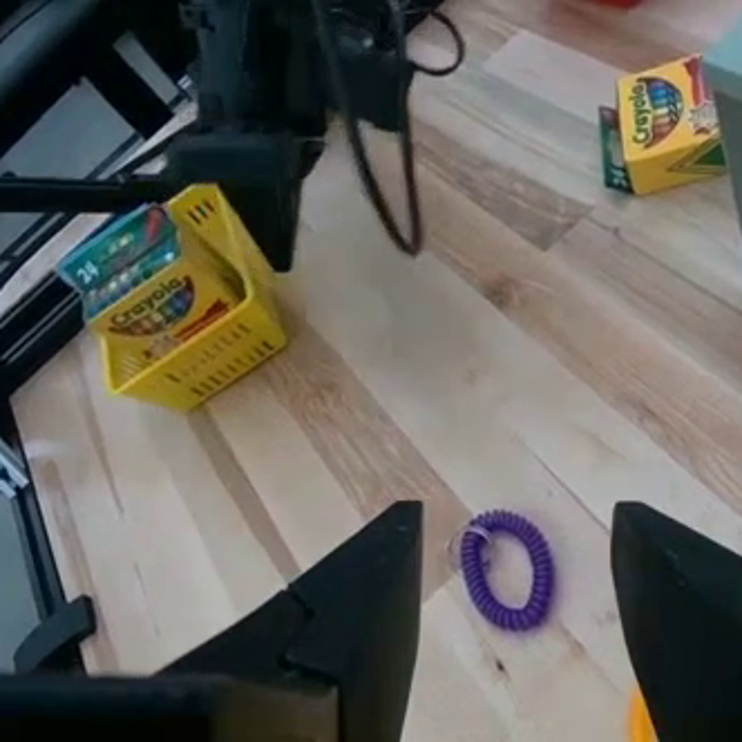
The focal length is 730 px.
**Question:** After a left-right mirror of this image, would the part of the box @ column 660, row 141 sit in the left or right half?
**Answer:** left

**Question:** Is a small rightward camera yaw a good way to centre the basket @ column 177, row 378?
**Answer:** no

